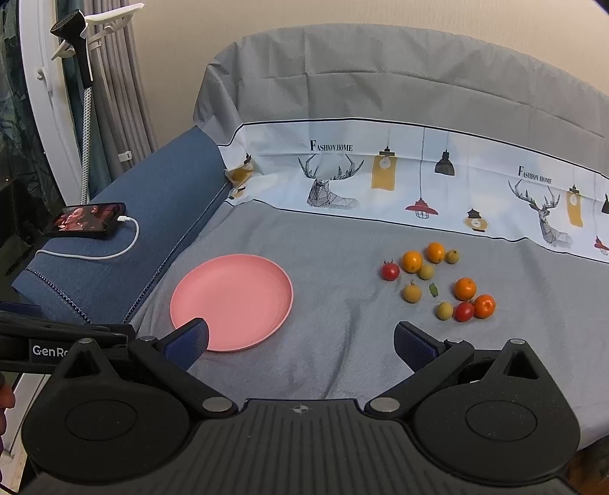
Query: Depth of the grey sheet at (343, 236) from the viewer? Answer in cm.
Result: Roughly 57.3 cm.
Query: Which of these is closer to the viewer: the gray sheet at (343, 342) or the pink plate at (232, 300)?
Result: The gray sheet.
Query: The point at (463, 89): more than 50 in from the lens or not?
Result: Nope.
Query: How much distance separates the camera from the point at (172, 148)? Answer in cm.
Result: Roughly 60.6 cm.
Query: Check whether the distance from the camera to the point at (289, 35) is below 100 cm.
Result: Yep.
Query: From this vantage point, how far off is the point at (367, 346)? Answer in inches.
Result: Roughly 14.8 in.
